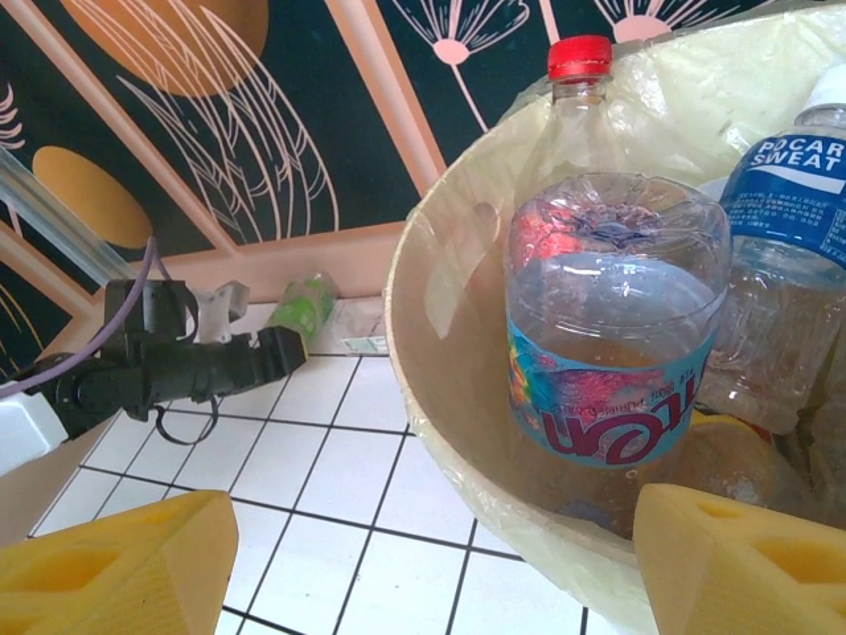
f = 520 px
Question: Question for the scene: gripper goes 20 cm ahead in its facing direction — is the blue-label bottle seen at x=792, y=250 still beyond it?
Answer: No.

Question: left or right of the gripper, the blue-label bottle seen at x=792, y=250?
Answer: Right, I think.

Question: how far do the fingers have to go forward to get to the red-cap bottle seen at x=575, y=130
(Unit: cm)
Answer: 22.8 cm from the fingertips.

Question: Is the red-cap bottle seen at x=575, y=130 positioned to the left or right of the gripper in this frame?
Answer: Going by the photo, right.

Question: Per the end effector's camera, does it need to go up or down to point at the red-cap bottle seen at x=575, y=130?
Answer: Shift up, then it points at the red-cap bottle seen at x=575, y=130.

